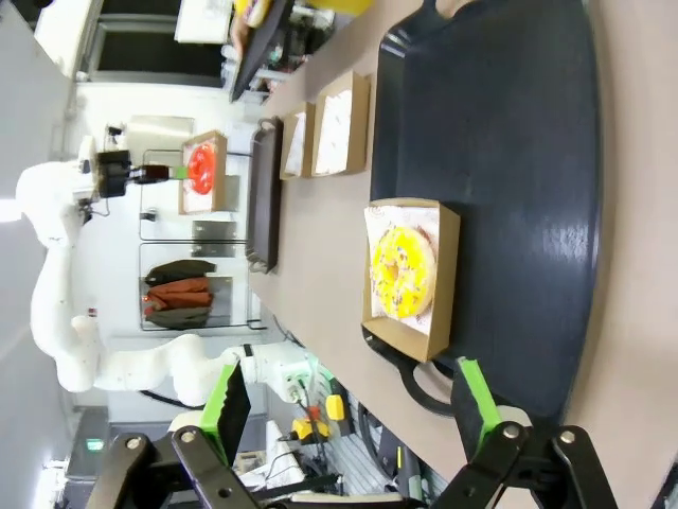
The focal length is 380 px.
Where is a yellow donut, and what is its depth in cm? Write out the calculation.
Location: (404, 260)
Opposite edges: (404, 227), (404, 317)
Size in pixels = 317 - 227 = 90 px
True size ≈ 9.0 cm
Depth = focal length * true size / size in pixels = 380 * 9.0 / 90 = 38.0 cm
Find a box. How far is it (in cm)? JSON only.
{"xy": [350, 122], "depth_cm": 50.2}
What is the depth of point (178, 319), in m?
3.994
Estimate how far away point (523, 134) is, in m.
0.272
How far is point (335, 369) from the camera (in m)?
0.613
